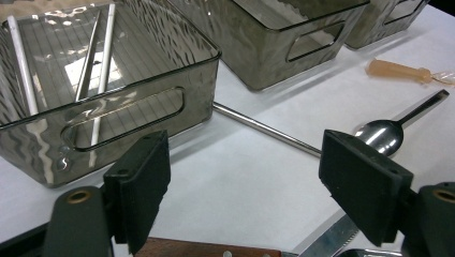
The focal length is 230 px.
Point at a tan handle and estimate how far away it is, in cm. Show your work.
Pixel: (381, 67)
Edge pixels: (367, 66), (430, 75)
Span in pixels = √((430 - 367)² + (75 - 66)²) = 64 px
True span ≈ 8.1 cm
Depth = focal length × true span / span in pixels = 230 × 8.1 / 64 = 29.1 cm
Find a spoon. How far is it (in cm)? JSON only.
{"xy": [381, 134], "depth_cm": 22.9}
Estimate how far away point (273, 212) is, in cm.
18.3
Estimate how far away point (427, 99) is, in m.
0.286
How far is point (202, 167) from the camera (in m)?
0.200
